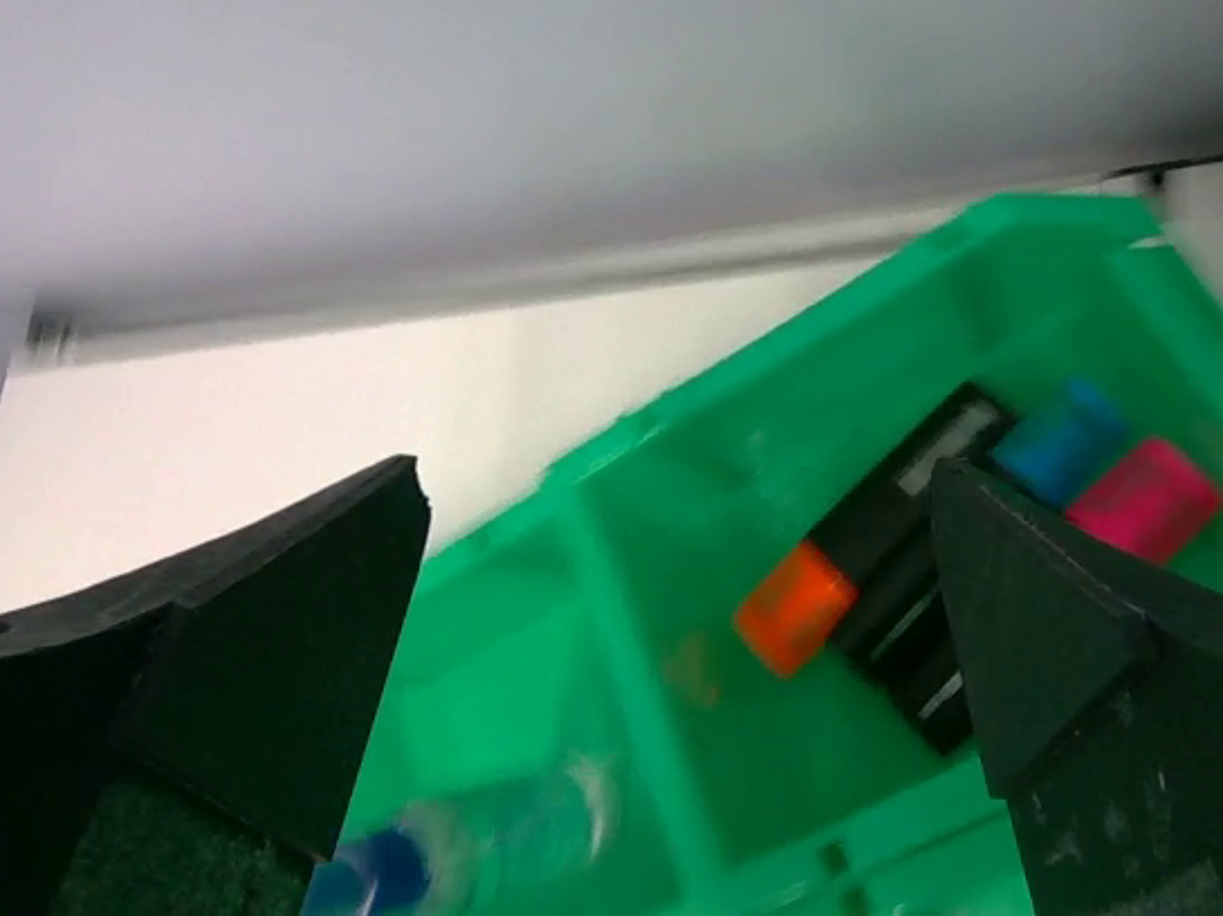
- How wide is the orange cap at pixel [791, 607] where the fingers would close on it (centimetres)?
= 2.5
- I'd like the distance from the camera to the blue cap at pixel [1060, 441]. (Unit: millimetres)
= 248
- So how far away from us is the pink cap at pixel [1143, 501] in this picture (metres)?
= 0.232
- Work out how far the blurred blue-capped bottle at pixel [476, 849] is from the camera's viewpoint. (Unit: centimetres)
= 23.2
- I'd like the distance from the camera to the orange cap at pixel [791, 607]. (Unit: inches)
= 10.2
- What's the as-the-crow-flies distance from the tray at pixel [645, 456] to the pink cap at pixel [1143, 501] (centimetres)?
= 13.3
